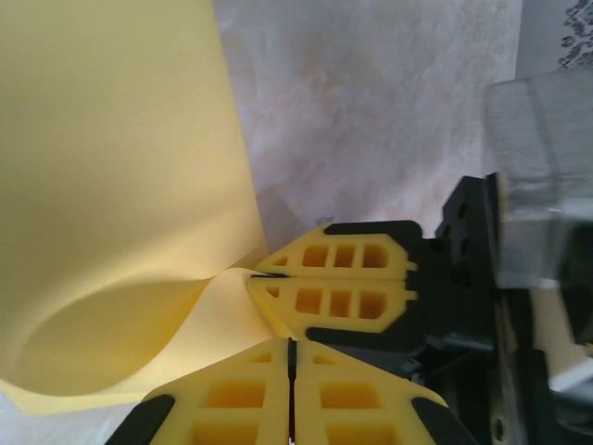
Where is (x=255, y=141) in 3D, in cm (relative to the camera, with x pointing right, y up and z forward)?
(-1.4, 3.4, 14.7)

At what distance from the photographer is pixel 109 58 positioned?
101mm

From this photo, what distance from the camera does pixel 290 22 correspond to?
15.1cm

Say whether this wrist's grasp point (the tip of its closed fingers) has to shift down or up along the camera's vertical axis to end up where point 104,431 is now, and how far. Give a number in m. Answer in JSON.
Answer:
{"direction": "down", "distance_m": 0.033}

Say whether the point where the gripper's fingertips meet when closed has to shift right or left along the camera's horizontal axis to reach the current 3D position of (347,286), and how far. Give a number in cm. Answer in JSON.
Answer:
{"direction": "right", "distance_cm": 2.0}

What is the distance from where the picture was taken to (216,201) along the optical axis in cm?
13.8

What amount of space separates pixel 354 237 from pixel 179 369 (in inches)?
3.24

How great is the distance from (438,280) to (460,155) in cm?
27.0

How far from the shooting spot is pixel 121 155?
0.108 metres

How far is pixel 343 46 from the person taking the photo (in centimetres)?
18.1

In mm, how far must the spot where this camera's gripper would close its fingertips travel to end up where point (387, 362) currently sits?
40

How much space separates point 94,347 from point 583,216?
0.129 metres

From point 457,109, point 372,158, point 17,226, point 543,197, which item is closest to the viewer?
point 543,197

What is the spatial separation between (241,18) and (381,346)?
0.125 m

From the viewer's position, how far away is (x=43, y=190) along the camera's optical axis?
0.309ft

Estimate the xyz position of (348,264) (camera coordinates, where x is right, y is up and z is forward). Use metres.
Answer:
(0.024, -0.016, 0.147)

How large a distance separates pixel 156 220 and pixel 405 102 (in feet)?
0.626

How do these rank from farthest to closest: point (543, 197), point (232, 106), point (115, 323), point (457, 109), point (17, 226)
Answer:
point (457, 109)
point (232, 106)
point (115, 323)
point (17, 226)
point (543, 197)

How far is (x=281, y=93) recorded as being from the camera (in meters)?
0.154

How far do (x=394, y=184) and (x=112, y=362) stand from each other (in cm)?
20.0

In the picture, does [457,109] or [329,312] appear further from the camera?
[457,109]

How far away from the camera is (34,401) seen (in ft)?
0.330

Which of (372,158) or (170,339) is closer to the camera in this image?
(170,339)

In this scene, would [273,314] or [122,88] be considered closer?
[122,88]

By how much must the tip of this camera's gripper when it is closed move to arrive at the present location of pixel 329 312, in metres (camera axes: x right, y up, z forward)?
(0.013, 0.003, 0.036)

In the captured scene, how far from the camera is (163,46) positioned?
0.112 metres

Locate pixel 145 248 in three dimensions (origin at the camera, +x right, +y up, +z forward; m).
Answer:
(-0.047, -0.008, 0.119)
